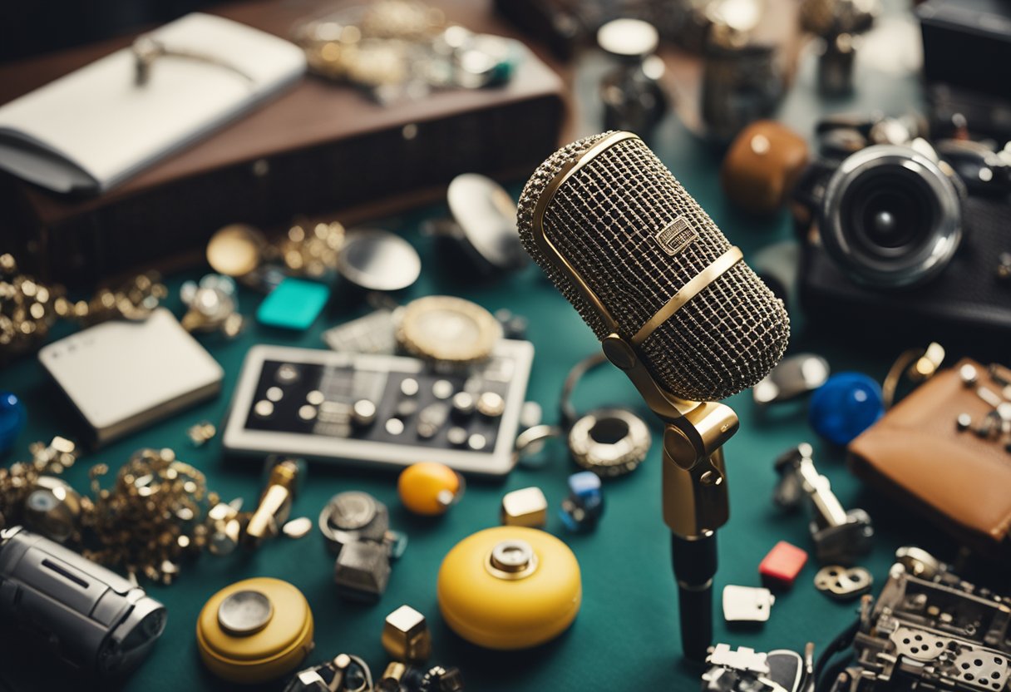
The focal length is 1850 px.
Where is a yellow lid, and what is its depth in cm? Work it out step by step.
Position in the image: (510, 588)
Opposite edges: (438, 592), (580, 584)
Span in pixels = sqrt((580 - 438)^2 + (592 - 584)^2) = 142 px
True span: about 6.6 cm
Distance = focal length * true span / span in pixels = 1850 * 6.6 / 142 = 86.0 cm
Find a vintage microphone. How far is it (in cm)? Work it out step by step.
Position in the image: (658, 323)
Opposite edges: (602, 136), (702, 659)
Span in pixels = sqrt((702 - 602)^2 + (659 - 136)^2) = 532 px
True span: about 21.2 cm
Distance = focal length * true span / span in pixels = 1850 * 21.2 / 532 = 73.7 cm
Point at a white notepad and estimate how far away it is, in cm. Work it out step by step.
Position in the image: (131, 373)
Opposite edges: (51, 374), (220, 368)
Span in pixels = sqrt((220 - 51)^2 + (374 - 368)^2) = 169 px
True span: about 8.9 cm
Distance = focal length * true span / span in pixels = 1850 * 8.9 / 169 = 97.4 cm
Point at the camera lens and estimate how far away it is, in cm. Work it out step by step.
Position in the image: (890, 216)
Opposite edges: (839, 166), (941, 268)
Span in pixels = sqrt((941 - 839)^2 + (268 - 166)^2) = 144 px
True span: about 7.6 cm
Distance = focal length * true span / span in pixels = 1850 * 7.6 / 144 = 97.6 cm
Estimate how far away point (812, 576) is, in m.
0.905
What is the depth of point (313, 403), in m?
0.959
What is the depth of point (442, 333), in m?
0.994
